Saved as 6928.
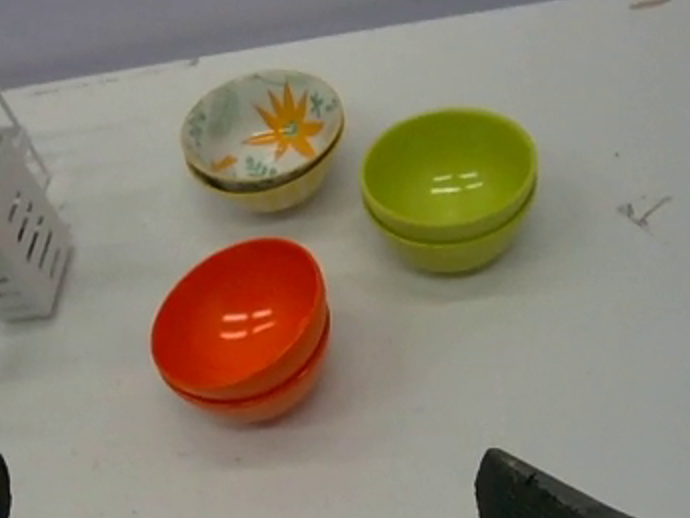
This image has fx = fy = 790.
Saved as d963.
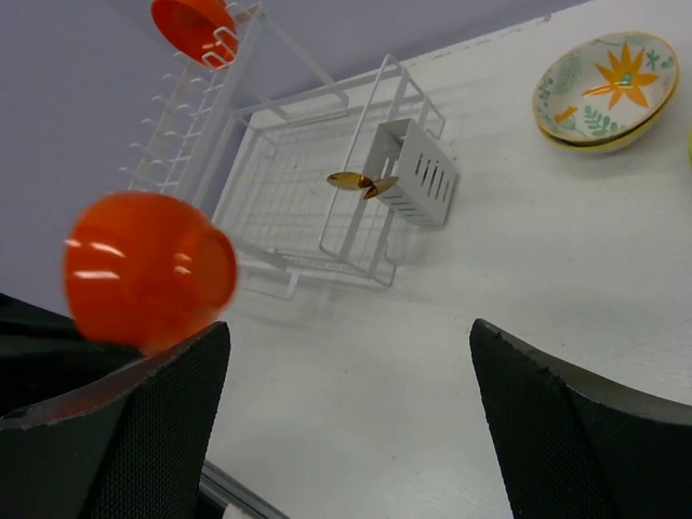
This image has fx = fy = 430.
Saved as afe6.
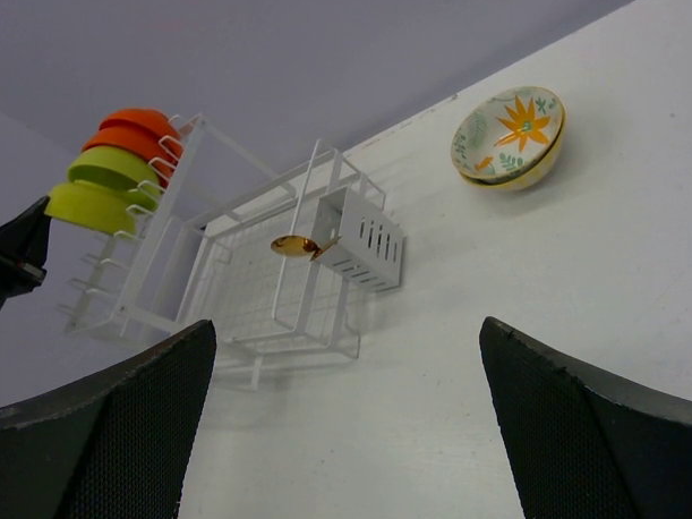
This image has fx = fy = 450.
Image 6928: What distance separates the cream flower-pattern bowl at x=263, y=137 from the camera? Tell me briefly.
0.634m or so.
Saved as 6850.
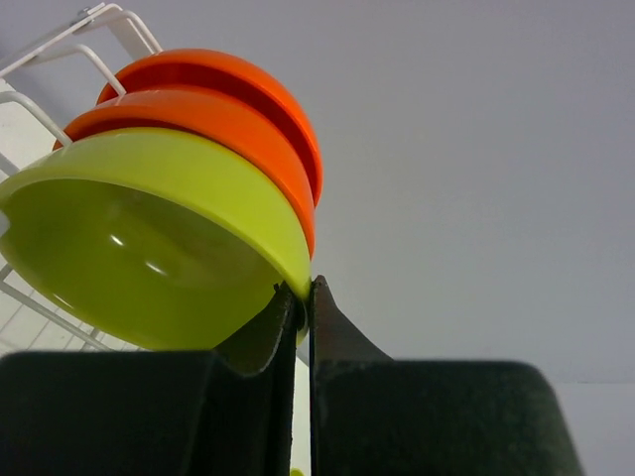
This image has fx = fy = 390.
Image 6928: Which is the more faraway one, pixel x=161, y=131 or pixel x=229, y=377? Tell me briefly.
Pixel x=161, y=131, I'd say.
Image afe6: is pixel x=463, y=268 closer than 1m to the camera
Yes
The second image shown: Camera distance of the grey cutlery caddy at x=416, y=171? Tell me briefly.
About 0.474m from the camera.
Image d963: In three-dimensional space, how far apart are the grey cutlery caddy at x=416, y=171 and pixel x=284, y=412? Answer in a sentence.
I get 0.366m.
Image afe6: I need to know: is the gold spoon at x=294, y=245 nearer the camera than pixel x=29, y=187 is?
Yes
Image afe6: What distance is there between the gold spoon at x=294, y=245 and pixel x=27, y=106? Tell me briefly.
Roughly 0.696m.
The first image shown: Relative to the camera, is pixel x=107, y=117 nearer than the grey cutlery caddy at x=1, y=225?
No
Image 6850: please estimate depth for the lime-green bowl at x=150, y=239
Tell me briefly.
0.179m, roughly.
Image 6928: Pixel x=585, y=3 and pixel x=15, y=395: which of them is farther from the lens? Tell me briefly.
Pixel x=585, y=3.
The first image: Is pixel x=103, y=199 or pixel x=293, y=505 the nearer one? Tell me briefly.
Closer: pixel x=293, y=505
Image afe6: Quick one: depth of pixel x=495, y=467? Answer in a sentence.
Its depth is about 0.381m.
